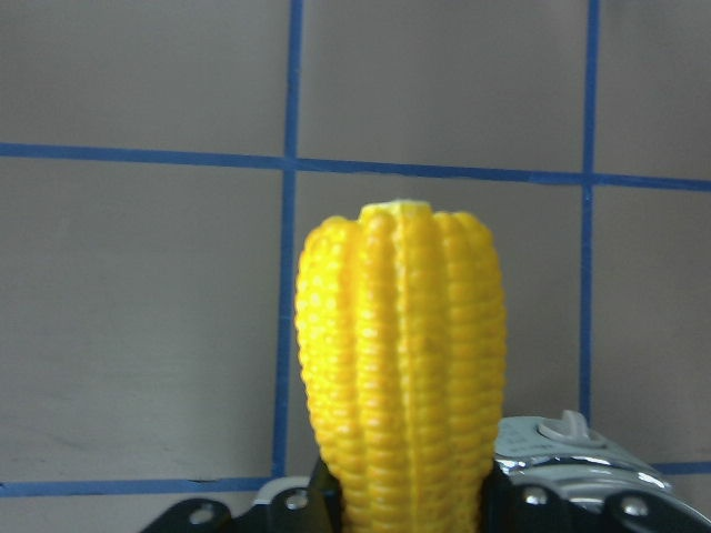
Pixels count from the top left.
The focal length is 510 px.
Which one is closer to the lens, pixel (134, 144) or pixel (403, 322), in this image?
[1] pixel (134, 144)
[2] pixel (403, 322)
[2] pixel (403, 322)

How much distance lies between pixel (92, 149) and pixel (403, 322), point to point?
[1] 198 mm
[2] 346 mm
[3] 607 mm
[2] 346 mm

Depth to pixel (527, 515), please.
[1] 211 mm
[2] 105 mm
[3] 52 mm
[2] 105 mm

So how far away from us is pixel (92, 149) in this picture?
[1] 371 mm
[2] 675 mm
[1] 371 mm

